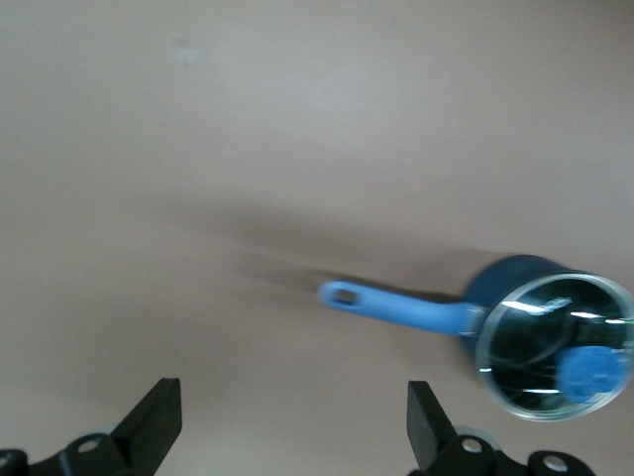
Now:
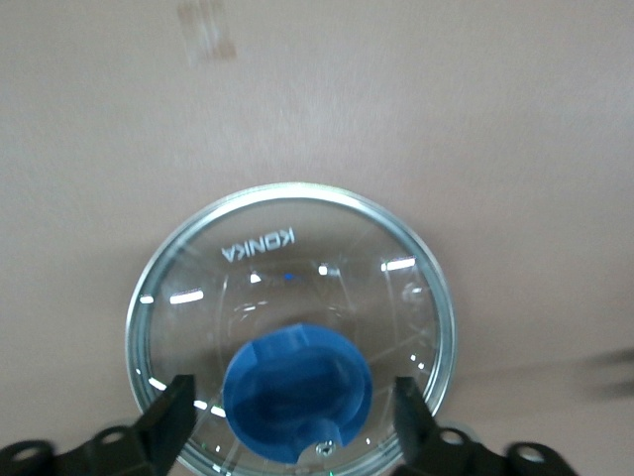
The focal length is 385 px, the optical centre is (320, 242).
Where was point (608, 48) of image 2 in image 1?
[366, 128]
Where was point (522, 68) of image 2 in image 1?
[323, 122]
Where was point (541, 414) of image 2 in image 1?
[285, 286]
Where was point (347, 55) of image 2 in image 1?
[244, 87]
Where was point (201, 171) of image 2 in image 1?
[163, 114]
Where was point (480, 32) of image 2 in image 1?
[309, 99]
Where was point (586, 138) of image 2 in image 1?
[345, 165]
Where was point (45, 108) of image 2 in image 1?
[102, 61]
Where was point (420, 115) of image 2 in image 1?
[269, 126]
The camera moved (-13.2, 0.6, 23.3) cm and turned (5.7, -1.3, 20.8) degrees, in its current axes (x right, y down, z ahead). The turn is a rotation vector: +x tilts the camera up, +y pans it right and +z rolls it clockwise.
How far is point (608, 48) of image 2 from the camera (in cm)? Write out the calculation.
In image 1: (366, 128)
Lens distortion: small
With the camera's turn undone = (366, 128) rotated by (-5.7, 1.3, -20.8) degrees = (338, 158)
Parallax in x = 338 - 608 = -270 px
Pixels from centre = 338 - 320 = 18 px
Depth = (focal length * move right - pixels from centre * move ahead) / parallax = (385 * (-13.2) - 18 * 23.3) / (-270) = (-5082 - 419.4) / (-270) = -5501.4 / (-270) = 20.4 cm
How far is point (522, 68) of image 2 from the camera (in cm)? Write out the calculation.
In image 1: (323, 122)
Lens distortion: small
With the camera's turn undone = (323, 122) rotated by (-5.7, 1.3, -20.8) degrees = (296, 167)
Parallax in x = 296 - 522 = -226 px
Pixels from centre = 296 - 320 = -24 px
Depth = (focal length * move right - pixels from centre * move ahead) / parallax = (385 * (-13.2) - (-24) * 23.3) / (-226) = (-5082 - (-559.2)) / (-226) = -4522.8 / (-226) = 20.0 cm
